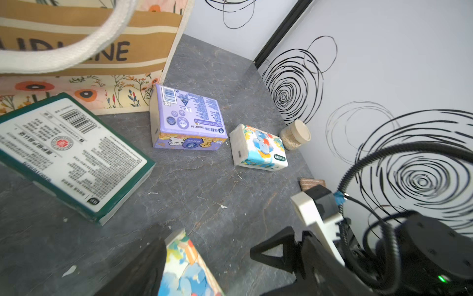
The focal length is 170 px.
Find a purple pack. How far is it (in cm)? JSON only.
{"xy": [188, 125], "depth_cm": 29.7}
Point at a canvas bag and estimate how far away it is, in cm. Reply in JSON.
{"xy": [110, 82], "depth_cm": 25.4}
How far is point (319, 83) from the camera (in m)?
0.619
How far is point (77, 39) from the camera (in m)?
0.162
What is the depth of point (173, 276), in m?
0.190
